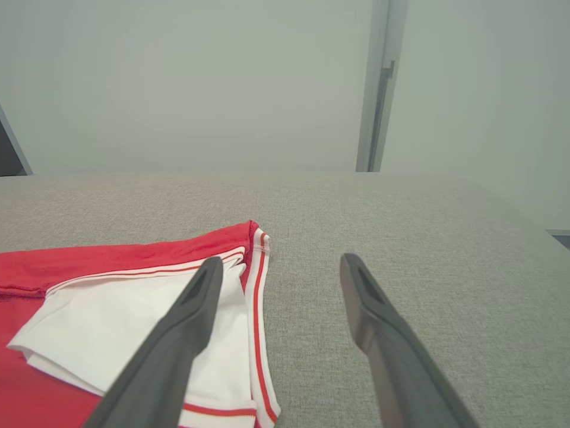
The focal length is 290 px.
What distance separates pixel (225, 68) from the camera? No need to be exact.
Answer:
0.70 m.
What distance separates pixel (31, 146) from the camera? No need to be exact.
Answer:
0.78 m.
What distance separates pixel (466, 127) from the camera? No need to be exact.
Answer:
0.74 m.
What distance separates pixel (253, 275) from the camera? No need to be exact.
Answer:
0.25 m.
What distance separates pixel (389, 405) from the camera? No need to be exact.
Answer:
0.06 m.
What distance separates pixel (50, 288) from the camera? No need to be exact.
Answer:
0.23 m.
